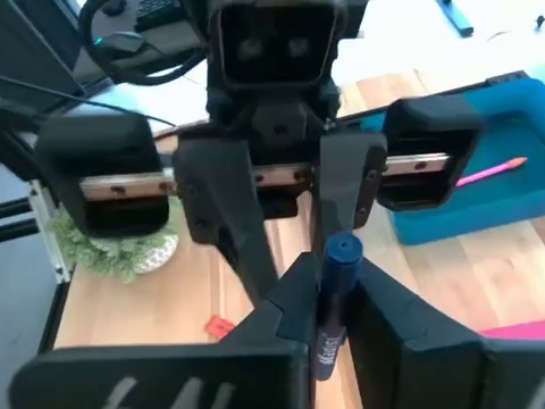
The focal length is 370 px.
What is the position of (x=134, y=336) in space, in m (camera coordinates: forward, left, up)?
(0.479, 0.174, -0.168)

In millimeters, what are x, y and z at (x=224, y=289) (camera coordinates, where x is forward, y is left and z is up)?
(486, 62, -111)

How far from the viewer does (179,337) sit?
1.515ft

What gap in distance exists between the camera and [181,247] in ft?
1.800

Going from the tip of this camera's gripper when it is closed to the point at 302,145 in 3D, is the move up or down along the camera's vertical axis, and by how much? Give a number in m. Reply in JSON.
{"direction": "up", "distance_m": 0.046}

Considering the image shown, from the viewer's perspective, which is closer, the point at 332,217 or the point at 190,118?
the point at 332,217

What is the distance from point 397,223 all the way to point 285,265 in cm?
15.6

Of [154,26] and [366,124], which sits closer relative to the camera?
[366,124]

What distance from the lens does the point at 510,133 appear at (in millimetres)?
515

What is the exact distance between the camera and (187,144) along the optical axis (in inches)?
6.02

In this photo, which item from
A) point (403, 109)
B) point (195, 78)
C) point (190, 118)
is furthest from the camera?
point (195, 78)

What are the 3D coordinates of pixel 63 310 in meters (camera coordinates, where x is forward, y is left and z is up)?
(0.534, 0.292, -0.149)

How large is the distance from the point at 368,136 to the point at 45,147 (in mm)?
125

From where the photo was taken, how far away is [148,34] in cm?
86.5

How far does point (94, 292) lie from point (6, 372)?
137.3 centimetres

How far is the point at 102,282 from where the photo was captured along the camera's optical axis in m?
0.546

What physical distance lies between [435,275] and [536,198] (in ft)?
0.470

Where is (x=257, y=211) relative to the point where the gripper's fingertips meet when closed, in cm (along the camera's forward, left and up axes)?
(3.7, 2.4, 1.6)

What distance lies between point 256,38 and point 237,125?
3.8 centimetres

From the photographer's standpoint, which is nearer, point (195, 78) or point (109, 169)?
point (109, 169)

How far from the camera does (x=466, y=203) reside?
0.469 m

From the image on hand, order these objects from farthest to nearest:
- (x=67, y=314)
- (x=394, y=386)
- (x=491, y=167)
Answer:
(x=67, y=314), (x=491, y=167), (x=394, y=386)

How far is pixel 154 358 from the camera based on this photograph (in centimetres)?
3.5

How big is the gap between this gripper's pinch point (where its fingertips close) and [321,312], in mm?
21

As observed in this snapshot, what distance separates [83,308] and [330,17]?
525mm

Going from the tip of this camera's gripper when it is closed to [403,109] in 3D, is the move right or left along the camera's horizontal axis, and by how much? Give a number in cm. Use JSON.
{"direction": "right", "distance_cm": 4.2}

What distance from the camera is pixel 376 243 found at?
18.50 inches
